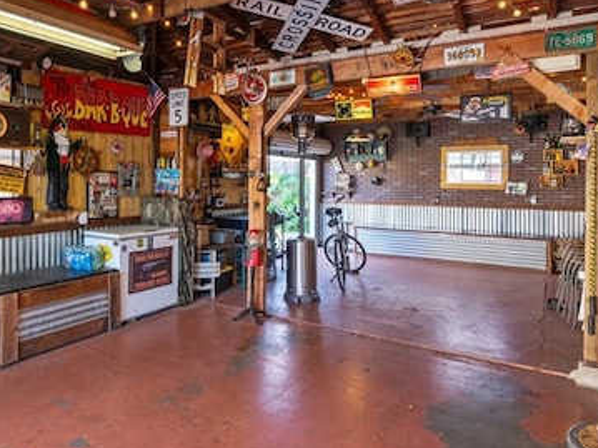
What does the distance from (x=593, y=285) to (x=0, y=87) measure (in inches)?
230

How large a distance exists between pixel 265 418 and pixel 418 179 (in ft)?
28.4

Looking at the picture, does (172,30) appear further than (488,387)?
Yes

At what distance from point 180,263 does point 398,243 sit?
6.35 metres

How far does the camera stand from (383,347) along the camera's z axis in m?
4.95

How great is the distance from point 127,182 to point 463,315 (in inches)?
188

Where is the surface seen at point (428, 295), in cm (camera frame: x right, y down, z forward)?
(190, 106, 736)

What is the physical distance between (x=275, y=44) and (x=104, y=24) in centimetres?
212

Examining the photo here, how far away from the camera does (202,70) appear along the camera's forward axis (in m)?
5.44

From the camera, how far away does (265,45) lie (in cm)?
616

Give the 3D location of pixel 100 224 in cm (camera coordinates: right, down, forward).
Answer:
(-260, 0, 569)

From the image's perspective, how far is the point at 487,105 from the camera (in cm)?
650

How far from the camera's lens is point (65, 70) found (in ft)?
16.5

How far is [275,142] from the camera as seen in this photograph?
32.0 ft

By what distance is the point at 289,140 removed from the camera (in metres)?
10.2

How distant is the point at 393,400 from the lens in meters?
3.77

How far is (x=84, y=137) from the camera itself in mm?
5334

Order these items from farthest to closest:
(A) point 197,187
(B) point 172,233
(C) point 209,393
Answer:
(A) point 197,187, (B) point 172,233, (C) point 209,393

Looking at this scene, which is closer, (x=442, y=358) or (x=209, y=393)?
(x=209, y=393)

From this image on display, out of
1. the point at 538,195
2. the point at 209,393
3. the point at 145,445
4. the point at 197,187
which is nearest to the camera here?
the point at 145,445

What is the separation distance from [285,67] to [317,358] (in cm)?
359

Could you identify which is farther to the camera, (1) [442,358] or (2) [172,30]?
(2) [172,30]

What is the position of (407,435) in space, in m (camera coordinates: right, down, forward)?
(0.69, 1.39, 3.27)
